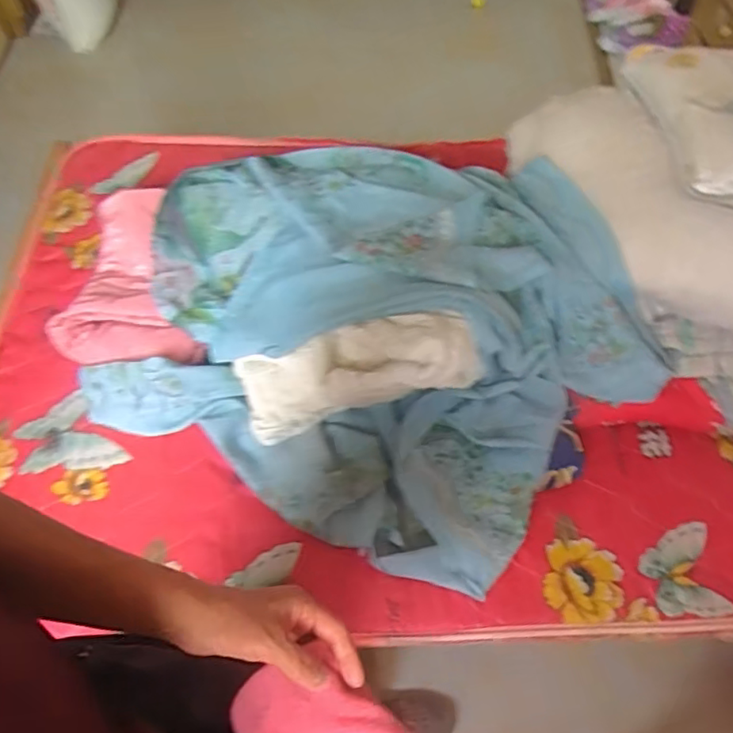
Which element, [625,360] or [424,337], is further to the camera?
[625,360]

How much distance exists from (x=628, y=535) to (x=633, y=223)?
517 mm

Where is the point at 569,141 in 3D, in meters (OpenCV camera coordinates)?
(0.417, -0.460, 1.238)

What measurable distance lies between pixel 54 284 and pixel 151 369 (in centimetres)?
37.3

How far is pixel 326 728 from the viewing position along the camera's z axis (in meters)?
0.448

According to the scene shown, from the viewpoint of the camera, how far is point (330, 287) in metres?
1.010

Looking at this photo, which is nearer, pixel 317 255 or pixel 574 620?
pixel 574 620

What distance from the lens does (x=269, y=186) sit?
120.3 centimetres

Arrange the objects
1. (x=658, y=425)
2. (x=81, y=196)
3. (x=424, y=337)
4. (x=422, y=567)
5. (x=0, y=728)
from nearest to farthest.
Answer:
(x=0, y=728)
(x=424, y=337)
(x=422, y=567)
(x=658, y=425)
(x=81, y=196)

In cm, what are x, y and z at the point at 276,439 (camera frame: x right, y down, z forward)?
(-15.5, 12.8, 104.8)

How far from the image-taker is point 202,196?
1.221m

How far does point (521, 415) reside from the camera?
3.320ft

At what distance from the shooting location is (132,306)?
1147 mm

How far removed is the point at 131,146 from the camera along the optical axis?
1523mm

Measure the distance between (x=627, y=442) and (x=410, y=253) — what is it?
51.8cm

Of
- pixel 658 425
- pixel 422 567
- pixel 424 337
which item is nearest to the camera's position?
pixel 424 337

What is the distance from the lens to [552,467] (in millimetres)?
986

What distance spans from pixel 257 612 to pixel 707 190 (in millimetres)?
874

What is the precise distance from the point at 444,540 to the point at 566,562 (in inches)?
8.04

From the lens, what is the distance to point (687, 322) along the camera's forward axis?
1.026 meters

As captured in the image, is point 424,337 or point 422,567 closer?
point 424,337

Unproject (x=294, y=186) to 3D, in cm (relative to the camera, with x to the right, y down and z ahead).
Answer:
(-13.4, -33.8, 116.9)

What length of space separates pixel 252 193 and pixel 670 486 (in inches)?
37.57
